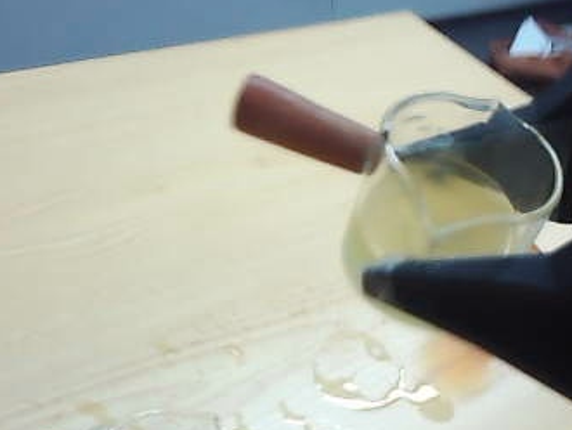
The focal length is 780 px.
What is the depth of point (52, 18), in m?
1.874
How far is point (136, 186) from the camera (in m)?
0.605
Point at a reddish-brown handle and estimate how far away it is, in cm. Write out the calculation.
Location: (273, 113)
Opposite edges: (238, 98), (379, 154)
Apparent size = √((379 - 238)² + (154 - 98)²) = 152 px
Physical size ≈ 4.8 cm
Distance from the camera = focal length × physical size / apparent size = 780 × 4.8 / 152 = 24.6 cm
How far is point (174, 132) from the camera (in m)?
0.667
